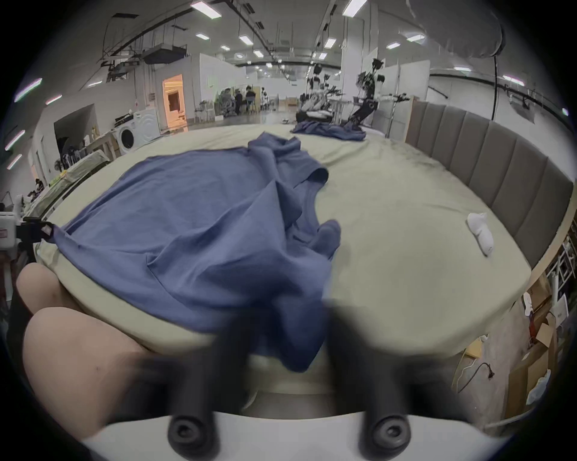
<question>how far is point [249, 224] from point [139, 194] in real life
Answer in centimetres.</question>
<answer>About 33.8 cm.</answer>
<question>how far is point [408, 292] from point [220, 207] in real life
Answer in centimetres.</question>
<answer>About 27.1 cm.</answer>
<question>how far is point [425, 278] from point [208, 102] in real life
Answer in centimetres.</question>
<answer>About 759.6 cm.</answer>
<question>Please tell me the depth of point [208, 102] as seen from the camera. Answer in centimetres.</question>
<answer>I'd estimate 488.2 cm.</answer>
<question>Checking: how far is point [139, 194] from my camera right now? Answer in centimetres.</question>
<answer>Approximately 27.6 cm.</answer>
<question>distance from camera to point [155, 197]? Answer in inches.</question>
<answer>I'd estimate 10.4 in.</answer>
